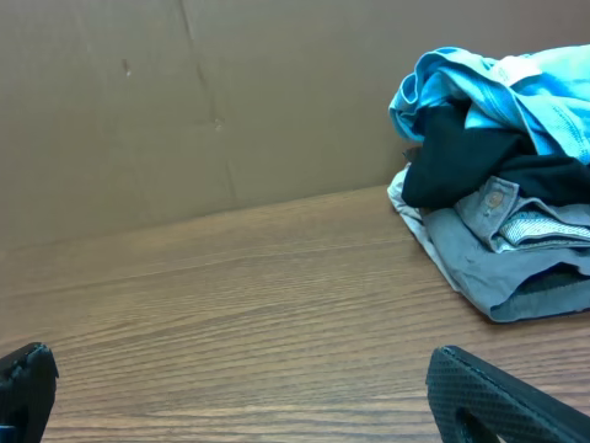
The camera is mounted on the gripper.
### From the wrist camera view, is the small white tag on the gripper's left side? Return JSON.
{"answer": false}

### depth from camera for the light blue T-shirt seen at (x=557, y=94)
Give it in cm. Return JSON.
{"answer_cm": 33.1}

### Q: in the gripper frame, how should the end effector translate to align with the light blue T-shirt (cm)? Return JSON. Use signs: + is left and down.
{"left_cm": -26.3, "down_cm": -2.9}

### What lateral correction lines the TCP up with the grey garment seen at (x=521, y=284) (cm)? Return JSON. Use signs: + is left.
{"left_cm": -21.2}

